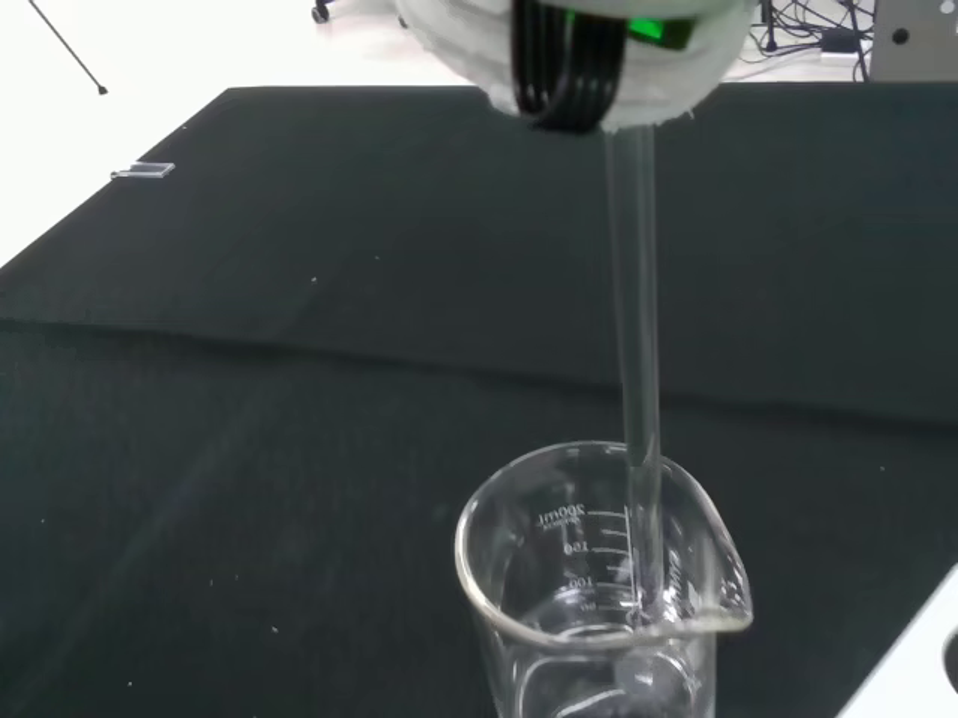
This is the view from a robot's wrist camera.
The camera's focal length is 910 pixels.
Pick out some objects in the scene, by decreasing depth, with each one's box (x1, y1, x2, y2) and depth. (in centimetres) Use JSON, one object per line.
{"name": "clear plastic piece", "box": [111, 162, 175, 180], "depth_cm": 68.4}
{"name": "clear glass beaker", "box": [455, 441, 753, 718], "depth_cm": 26.9}

